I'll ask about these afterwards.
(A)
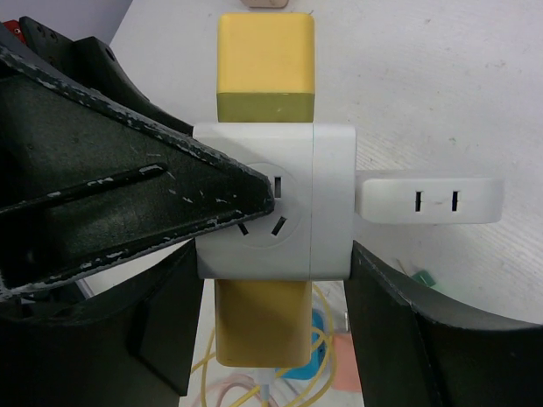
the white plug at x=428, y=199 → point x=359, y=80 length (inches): 9
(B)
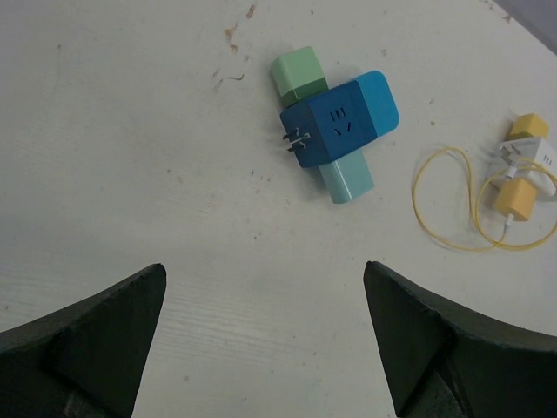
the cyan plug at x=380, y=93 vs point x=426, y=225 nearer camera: cyan plug at x=380, y=93
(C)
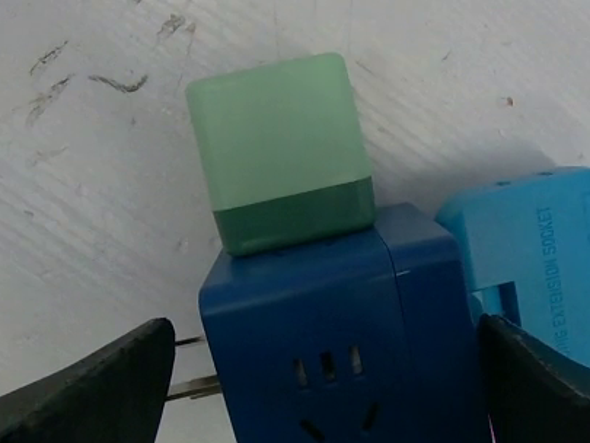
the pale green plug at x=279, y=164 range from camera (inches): 5
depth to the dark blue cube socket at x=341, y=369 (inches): 5
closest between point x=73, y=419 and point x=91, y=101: point x=73, y=419
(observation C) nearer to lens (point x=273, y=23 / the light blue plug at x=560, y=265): light blue plug at x=560, y=265
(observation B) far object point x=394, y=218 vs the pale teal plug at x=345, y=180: point x=394, y=218
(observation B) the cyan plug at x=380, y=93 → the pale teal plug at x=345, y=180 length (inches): 4
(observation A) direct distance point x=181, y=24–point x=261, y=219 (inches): 17
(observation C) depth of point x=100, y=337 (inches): 7
